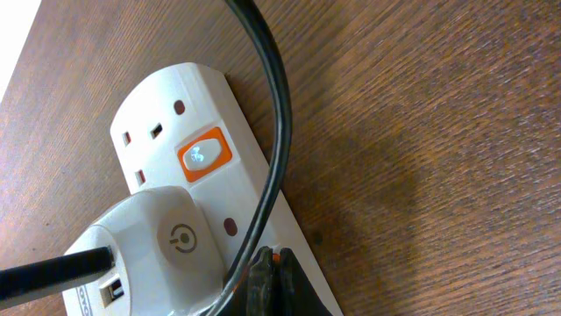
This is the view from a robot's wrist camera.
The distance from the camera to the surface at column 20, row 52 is 11.7 inches.
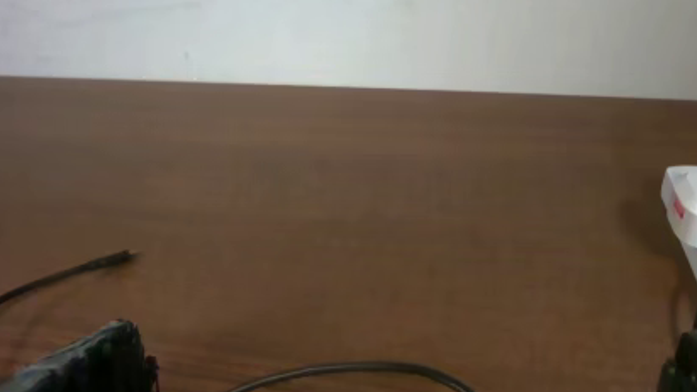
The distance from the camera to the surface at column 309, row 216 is 17.0 inches.
